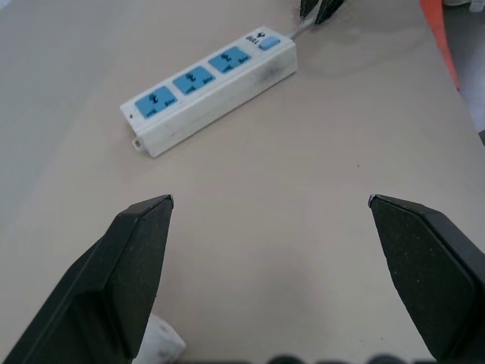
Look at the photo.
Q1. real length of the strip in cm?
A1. 17.1 cm.

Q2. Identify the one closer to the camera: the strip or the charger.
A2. The charger.

